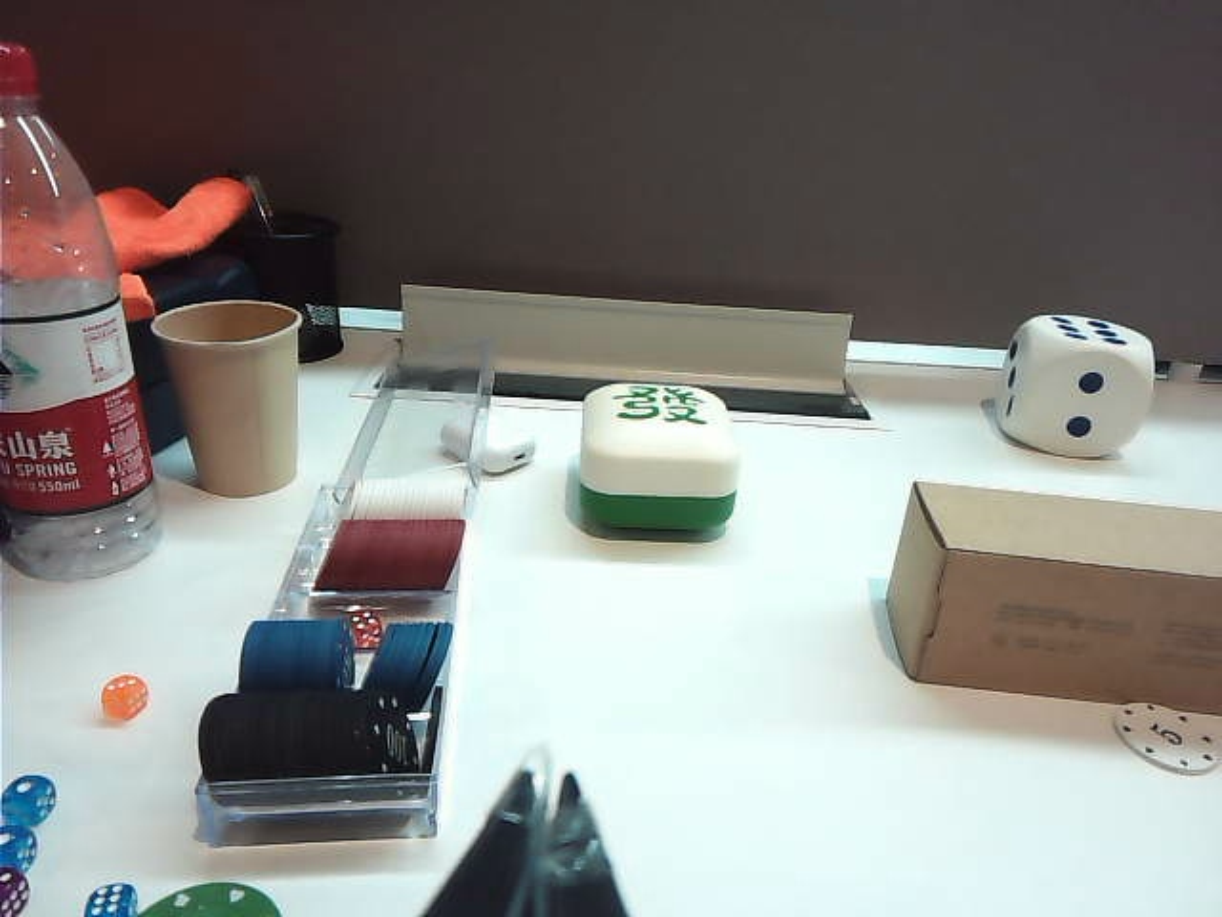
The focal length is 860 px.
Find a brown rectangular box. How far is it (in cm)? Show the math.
Pixel: (1033, 593)
Edges: (1050, 694), (1070, 500)
Apparent size = sqrt((1070 - 1050)^2 + (694 - 500)^2) = 195 px
True size ≈ 8.6 cm
Depth = focal length * true size / apparent size = 860 * 8.6 / 195 = 37.9 cm
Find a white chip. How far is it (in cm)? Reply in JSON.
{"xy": [1173, 740], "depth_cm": 35.6}
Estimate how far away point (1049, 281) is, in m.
0.735
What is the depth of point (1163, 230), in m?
0.713
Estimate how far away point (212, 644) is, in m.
0.371
